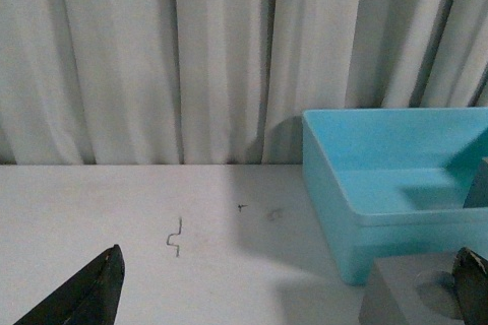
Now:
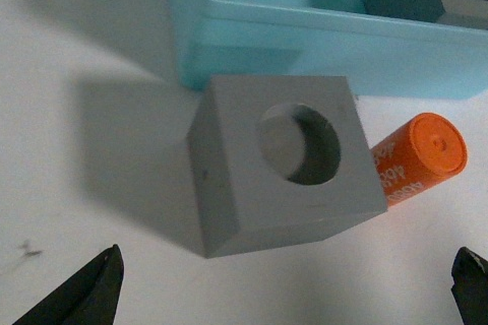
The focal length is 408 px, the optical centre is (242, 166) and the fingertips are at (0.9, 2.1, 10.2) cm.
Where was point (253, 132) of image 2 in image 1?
[413, 291]
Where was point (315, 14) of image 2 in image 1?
[435, 213]
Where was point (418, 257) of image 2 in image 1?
out of view
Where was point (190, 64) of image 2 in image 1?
[352, 262]
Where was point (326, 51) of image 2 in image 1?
[448, 239]
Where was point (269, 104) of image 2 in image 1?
[418, 271]
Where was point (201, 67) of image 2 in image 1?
[360, 263]
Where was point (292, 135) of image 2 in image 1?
[441, 295]
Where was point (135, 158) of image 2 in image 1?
out of view
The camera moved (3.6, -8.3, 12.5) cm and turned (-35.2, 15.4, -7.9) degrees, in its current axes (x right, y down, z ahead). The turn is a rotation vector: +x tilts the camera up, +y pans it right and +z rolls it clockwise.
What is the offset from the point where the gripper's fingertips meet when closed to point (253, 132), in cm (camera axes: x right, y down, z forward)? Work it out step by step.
Same point in image 1: (413, 291)
Lens distortion: small
With the camera's turn undone = (413, 291) rotated by (35.2, -15.4, 7.9) degrees = (291, 45)
Shift in y = 45 - 132 = -87 px
Pixels from centre = 45 - 166 = -121 px
Depth = (focal length * move down - pixels from centre * move ahead) / shift = (408 * (-8.3) - (-121) * 12.5) / (-87) = (-3386.4 - (-1512.5)) / (-87) = -1873.9 / (-87) = 21.5 cm
Right of the camera = (x - centre x) * depth / focal length = (253 - 242) * 21.5 / 408 = 0.6 cm
Down from the camera = (y - centre y) * depth / focal length = (132 - 166) * 21.5 / 408 = -1.8 cm
From the fingertips = (right, down, depth) - fingertips = (0.6, -1.8, 21.5) - (0.9, 2.1, 10.2) = (-0.3, -3.9, 11.3) cm
If I closed now, would that point be between the fingertips? no
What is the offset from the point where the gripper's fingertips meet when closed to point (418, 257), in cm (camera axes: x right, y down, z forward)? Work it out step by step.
Same point in image 1: out of view, so can't triangulate
Depth ~ 31.1 cm
Right of the camera = (x - centre x) * depth / focal length = (418 - 242) * 31.1 / 408 = 13.4 cm
Down from the camera = (y - centre y) * depth / focal length = (257 - 166) * 31.1 / 408 = 6.9 cm
From the fingertips = (right, down, depth) - fingertips = (13.4, 6.9, 31.1) - (0.9, 2.1, 10.2) = (12.5, 4.8, 20.9) cm
If I closed now, would that point be between the fingertips? no
